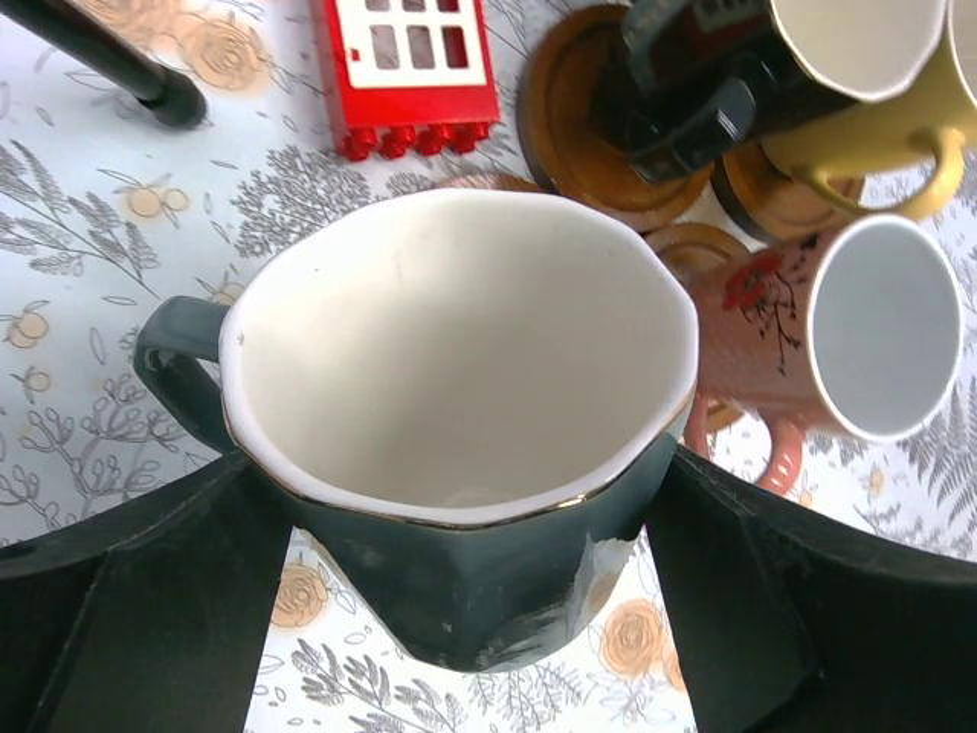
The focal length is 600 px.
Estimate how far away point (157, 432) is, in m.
0.23
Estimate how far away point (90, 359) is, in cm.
22.1
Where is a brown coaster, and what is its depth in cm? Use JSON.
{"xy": [568, 156], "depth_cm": 27.9}
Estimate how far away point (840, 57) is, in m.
0.19
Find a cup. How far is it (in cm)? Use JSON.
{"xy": [832, 332], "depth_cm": 24.7}
